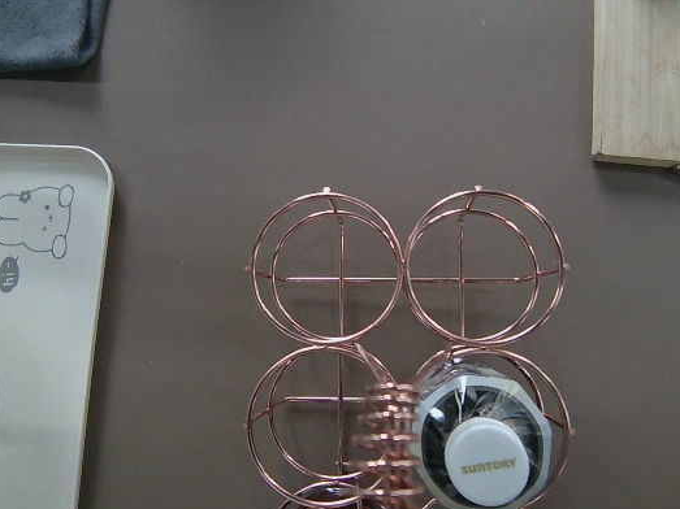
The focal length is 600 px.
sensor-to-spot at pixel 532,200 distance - 46.9 cm.
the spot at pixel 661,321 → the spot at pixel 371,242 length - 22.2 cm.
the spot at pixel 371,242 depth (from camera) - 46.7 cm.
